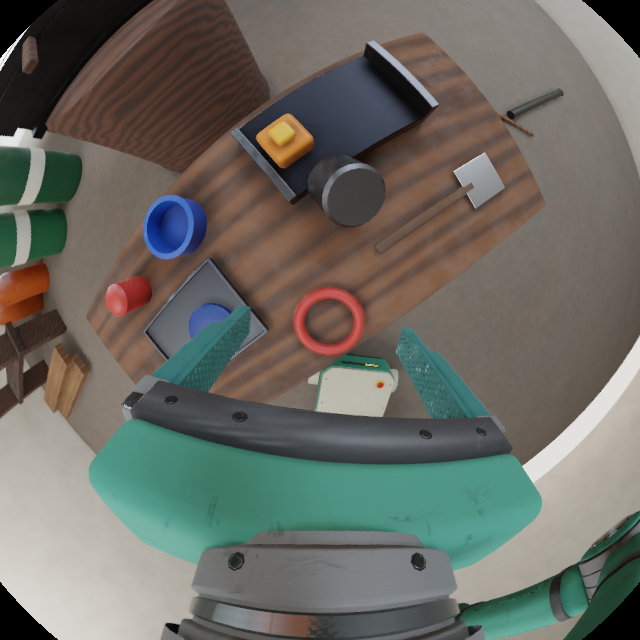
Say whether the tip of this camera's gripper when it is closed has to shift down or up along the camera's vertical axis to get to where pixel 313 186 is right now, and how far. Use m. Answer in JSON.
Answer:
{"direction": "up", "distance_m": 0.182}

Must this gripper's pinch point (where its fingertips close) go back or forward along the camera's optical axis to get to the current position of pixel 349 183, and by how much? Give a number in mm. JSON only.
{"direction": "forward", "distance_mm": 56}

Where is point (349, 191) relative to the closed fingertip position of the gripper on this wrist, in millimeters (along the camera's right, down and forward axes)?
(31, -164, 64)

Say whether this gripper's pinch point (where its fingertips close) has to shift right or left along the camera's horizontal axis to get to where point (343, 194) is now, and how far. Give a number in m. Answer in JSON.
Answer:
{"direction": "right", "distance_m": 0.023}

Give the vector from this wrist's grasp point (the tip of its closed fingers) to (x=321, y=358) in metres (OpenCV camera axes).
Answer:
(-0.002, 0.060, 0.234)

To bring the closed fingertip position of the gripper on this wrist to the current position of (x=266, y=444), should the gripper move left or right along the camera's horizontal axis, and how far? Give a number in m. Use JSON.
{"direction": "left", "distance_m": 0.019}

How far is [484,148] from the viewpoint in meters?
0.30

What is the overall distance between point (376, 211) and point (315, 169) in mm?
99

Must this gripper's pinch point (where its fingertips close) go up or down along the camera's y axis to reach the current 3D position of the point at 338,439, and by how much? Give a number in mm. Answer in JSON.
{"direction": "down", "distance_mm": 25}

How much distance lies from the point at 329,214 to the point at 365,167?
0.245 ft

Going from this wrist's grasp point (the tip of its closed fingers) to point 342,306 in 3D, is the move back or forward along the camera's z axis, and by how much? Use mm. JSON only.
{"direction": "forward", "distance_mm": 202}

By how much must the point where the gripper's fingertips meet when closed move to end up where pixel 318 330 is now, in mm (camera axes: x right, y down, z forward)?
(-7, 9, 217)

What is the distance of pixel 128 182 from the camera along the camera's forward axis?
102.8cm

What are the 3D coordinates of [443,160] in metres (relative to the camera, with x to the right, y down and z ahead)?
(0.207, -0.267, 0.322)

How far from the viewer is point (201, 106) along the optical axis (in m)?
0.54

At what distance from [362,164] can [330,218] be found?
80mm

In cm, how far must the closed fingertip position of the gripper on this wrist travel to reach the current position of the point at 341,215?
16.6

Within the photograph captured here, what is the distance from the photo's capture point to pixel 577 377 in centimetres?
141.6

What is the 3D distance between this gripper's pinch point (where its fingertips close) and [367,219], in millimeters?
185

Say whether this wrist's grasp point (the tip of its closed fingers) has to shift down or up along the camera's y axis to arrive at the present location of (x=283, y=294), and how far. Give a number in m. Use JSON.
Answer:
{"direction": "up", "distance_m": 0.051}
